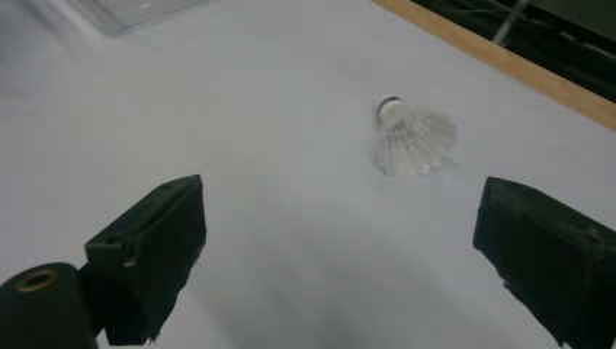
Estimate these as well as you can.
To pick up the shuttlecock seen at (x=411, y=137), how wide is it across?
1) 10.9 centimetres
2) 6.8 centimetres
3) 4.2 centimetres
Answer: 2
